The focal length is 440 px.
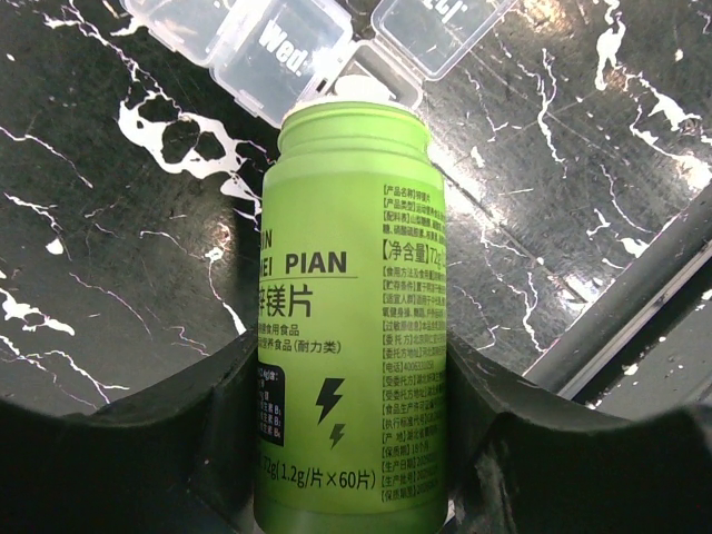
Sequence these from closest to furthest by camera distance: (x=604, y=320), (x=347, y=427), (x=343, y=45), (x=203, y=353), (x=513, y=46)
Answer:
(x=347, y=427) < (x=343, y=45) < (x=513, y=46) < (x=203, y=353) < (x=604, y=320)

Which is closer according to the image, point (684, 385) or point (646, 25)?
point (646, 25)

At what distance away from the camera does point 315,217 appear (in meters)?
0.096

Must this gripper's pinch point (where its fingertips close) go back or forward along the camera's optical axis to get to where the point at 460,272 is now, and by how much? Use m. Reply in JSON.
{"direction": "forward", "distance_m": 0.035}

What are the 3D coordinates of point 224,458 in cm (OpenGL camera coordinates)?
(-2.7, -3.8, -8.7)

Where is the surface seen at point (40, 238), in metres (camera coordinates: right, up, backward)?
(-0.116, 0.012, -0.157)

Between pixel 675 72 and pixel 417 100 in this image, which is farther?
pixel 675 72

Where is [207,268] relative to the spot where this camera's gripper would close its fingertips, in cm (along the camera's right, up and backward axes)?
(-5.7, 2.0, -2.0)

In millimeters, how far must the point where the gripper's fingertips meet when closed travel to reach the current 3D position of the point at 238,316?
55

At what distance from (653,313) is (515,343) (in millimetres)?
75

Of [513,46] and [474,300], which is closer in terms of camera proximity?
[513,46]

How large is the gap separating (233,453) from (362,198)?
0.203ft

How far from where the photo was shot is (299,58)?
0.128 meters

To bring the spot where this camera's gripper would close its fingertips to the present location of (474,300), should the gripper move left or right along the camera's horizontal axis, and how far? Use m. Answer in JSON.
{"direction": "right", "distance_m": 0.053}

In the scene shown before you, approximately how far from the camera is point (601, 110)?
0.169 metres

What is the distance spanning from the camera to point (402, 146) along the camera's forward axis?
10.3 centimetres

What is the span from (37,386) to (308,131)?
0.533 feet

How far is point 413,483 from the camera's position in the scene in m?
0.095

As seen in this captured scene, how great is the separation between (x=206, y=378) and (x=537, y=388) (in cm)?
6.8

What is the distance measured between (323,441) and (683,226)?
19.3cm

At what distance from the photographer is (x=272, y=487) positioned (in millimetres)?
96

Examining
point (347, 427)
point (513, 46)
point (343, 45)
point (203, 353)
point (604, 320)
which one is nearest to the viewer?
point (347, 427)

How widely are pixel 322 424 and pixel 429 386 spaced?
26 mm

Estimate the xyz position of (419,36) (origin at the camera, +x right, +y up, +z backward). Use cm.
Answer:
(1.8, 7.0, -12.8)

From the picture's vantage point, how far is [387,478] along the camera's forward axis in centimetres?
9.2

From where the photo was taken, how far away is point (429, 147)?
0.542ft

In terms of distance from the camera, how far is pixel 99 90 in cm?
14.4
